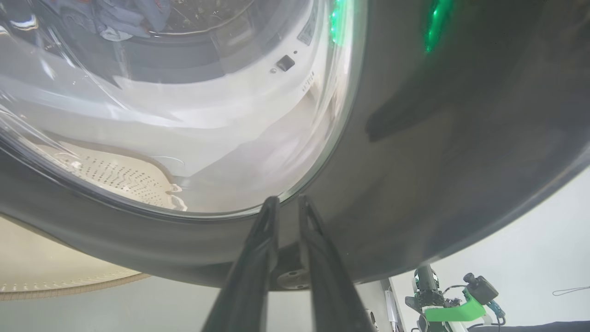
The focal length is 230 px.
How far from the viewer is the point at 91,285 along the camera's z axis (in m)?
0.426

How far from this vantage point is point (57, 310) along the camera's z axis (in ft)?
1.200

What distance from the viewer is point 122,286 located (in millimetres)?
469

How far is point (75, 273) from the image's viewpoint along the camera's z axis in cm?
41.4

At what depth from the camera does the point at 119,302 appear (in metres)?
0.449

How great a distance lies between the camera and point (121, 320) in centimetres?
43.7

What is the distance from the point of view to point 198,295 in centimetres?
57.2

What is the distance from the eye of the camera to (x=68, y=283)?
402 millimetres
